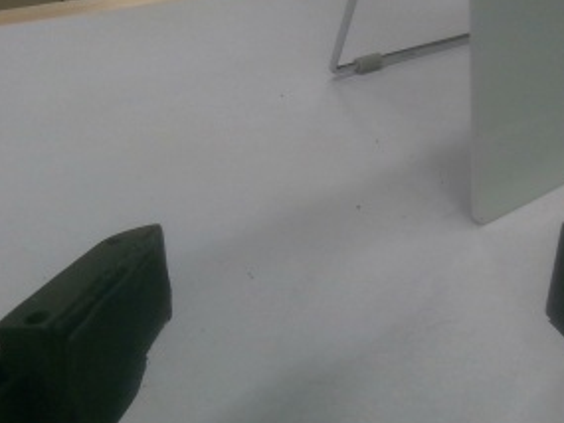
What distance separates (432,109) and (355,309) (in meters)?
0.151

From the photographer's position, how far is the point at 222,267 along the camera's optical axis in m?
0.176

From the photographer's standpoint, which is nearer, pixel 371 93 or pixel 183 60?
pixel 371 93

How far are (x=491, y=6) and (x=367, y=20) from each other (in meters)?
0.219

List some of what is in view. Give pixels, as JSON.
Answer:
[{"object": "thin wire stand", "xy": [363, 62]}]

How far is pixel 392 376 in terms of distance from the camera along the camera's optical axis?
141 millimetres

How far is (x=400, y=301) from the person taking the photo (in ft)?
0.531

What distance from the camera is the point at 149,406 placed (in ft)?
0.454

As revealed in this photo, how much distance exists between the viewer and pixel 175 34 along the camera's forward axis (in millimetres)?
331

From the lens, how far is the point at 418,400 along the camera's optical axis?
5.33 inches

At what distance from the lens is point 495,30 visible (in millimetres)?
152

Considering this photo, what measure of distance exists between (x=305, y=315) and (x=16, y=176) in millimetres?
159

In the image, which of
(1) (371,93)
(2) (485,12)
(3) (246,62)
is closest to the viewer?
(2) (485,12)

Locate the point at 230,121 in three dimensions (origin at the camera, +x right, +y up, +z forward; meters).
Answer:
(-0.029, 0.051, 0.249)

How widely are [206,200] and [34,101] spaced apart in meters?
0.142

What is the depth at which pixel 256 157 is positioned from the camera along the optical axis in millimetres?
225

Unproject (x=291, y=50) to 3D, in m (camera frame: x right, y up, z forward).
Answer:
(0.008, 0.117, 0.312)

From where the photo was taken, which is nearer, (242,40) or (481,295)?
(481,295)
